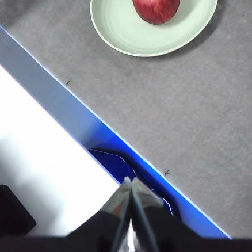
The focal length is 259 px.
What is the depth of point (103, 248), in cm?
6.4
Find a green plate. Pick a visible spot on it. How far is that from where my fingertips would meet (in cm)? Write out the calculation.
Where the fingertips would meet: at (131, 186), depth ≈ 13.4 cm
Green plate: at (144, 34), depth ≈ 42.4 cm
Ahead = object depth − fingertip depth = 42.4 − 13.4 = 29.0 cm
Right of the fingertips ≈ 2.1 cm
Down from the fingertips ≈ -19.3 cm
Distance = √(ahead² + right² + down²) = √(29.0² + 2.1² + (-19.3)²) = 34.9 cm
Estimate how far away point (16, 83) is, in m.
0.45
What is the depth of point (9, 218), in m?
0.39
